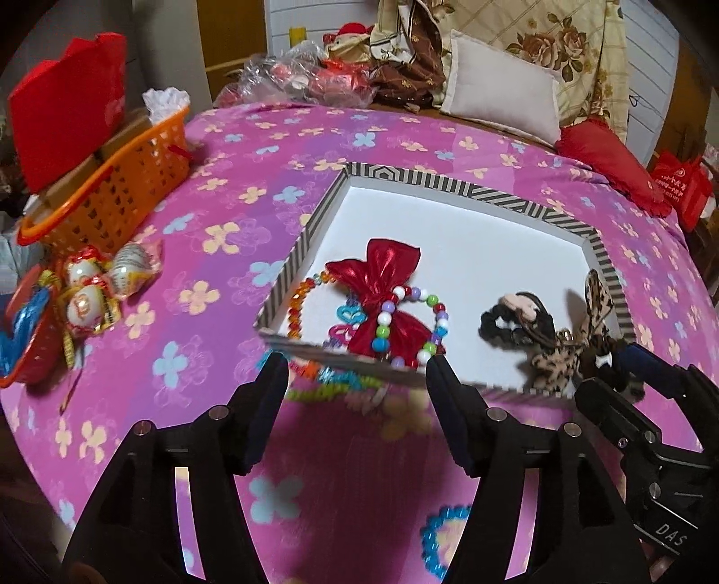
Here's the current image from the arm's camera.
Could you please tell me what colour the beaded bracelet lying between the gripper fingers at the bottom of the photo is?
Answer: Bright blue
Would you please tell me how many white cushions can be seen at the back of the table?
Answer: There is one white cushion at the back of the table.
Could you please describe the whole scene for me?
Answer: A shallow open box holding hair accessories and beaded bracelets sits on a table covered with a floral cloth, with more beaded items lying outside it. Baskets and wrapped ornaments are on the left, while cushions, plastic bags and patterned fabric are towards the back. Black gripper parts are visible in the foreground.
Say which is more distant from the camera: the spot at pixel (517, 230) or the leopard bow at (580, 342).
Answer: the spot at pixel (517, 230)
between the red bow at (387, 288) and the spot at pixel (441, 454) which is further from camera
Answer: the red bow at (387, 288)
What depth does the camera see the spot at pixel (544, 387) at in centimeters?
Answer: 15.9 cm
